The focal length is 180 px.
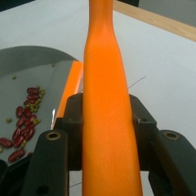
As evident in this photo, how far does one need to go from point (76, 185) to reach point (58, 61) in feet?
0.57

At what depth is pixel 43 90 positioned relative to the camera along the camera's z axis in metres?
0.24

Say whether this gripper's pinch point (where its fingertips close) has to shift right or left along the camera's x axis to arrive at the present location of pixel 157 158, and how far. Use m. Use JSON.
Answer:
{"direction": "right", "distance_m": 0.023}

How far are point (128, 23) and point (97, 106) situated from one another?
1.180 feet

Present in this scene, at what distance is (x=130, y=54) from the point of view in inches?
12.62

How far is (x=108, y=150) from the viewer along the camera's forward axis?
0.07m

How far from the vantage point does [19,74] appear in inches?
10.26

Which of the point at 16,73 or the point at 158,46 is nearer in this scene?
the point at 16,73

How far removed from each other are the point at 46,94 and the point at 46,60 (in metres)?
0.06

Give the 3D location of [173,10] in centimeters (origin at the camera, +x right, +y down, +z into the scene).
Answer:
(61.5, -71.9, 148.9)

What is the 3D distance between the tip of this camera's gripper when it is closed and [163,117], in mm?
146

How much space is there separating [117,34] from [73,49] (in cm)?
9.9

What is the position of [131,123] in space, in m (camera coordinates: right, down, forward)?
(0.015, 0.012, 0.081)

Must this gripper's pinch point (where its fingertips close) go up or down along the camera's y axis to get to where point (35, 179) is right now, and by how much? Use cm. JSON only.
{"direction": "down", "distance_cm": 1.7}

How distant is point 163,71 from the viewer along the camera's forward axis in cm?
29.1

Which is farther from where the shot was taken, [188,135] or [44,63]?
[44,63]

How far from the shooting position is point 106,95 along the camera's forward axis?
8.8 cm

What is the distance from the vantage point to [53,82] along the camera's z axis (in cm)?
24.9

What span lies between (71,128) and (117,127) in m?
0.02

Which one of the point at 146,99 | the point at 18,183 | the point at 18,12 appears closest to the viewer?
the point at 18,183

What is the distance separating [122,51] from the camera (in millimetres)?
326

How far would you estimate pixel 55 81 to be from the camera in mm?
249

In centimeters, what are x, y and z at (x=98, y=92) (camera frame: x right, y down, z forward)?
(0.0, -0.3, 8.8)

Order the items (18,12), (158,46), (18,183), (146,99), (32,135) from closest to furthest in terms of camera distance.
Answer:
(18,183) < (32,135) < (146,99) < (158,46) < (18,12)

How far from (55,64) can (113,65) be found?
188 mm

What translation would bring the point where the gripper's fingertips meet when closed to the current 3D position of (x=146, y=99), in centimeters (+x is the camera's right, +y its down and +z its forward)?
(6.6, -0.4, 13.8)

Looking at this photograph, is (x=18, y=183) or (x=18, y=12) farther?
(x=18, y=12)
